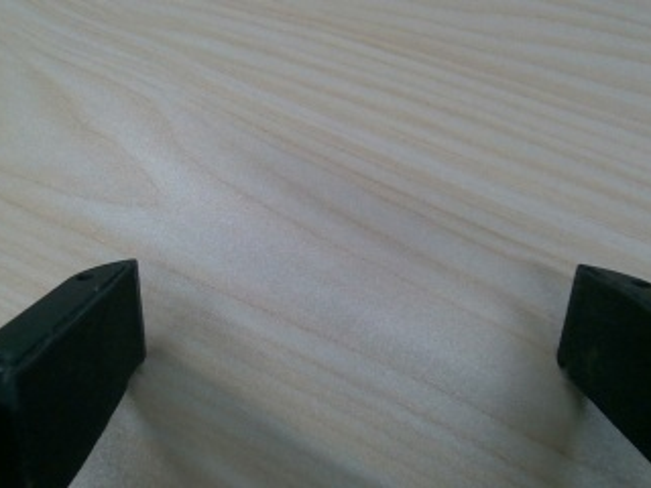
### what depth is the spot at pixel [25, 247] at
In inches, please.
approximately 4.2 inches

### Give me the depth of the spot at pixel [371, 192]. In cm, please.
approximately 11.9 centimetres

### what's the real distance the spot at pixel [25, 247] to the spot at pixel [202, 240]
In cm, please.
approximately 4.4 centimetres

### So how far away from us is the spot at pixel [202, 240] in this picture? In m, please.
approximately 0.110 metres

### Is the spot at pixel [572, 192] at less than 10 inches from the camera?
yes

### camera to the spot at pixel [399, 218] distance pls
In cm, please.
approximately 11.5 centimetres

